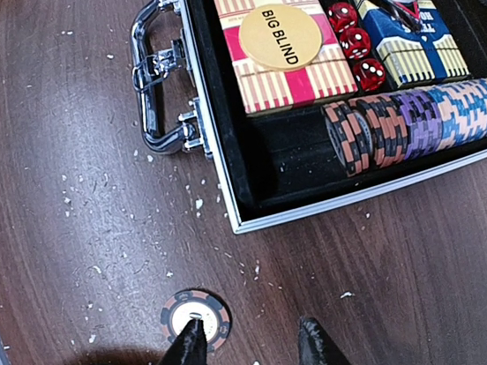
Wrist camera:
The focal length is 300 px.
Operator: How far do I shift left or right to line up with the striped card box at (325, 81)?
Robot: 4.0 cm to the right or so.
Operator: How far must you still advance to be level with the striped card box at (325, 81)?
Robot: About 10.0 cm along the axis.
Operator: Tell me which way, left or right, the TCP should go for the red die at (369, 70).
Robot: Right.
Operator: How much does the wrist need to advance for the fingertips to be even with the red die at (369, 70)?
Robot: Approx. 11.2 cm.
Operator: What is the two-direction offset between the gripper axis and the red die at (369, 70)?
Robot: You'd move 7.0 cm to the right and 7.7 cm up.
